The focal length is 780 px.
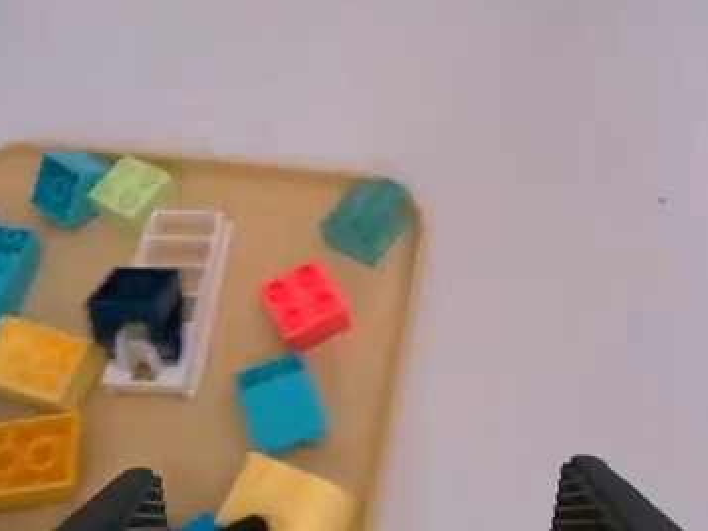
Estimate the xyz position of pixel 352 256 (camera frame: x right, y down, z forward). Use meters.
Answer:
(-0.001, -0.005, 0.390)

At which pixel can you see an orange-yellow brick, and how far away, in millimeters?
(0, 464), 333 millimeters

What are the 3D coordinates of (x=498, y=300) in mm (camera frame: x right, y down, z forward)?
(70, 16, 375)

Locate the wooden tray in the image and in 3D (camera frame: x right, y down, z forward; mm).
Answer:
[383, 405], at (13, 62, 349)

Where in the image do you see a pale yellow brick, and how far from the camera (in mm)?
[286, 510], 310 mm

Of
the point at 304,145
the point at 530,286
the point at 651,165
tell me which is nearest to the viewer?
the point at 530,286

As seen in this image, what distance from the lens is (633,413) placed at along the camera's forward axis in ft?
1.11

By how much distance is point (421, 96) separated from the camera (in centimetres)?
45.0

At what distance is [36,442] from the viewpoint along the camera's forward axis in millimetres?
336

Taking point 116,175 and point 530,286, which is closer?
point 530,286

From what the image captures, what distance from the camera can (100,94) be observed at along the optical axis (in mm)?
479

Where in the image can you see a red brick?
(306, 306)

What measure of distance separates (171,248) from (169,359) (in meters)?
0.06

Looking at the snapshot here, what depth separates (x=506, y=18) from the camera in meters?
0.48

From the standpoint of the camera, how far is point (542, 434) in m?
0.34

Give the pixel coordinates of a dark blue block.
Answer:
[137, 308]

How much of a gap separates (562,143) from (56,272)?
27.9 centimetres

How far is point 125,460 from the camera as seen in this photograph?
349 mm

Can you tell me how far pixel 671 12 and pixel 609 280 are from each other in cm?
20.1

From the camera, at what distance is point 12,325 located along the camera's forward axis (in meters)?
0.37

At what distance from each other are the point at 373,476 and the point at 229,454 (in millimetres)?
65

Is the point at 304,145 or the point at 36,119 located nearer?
the point at 304,145
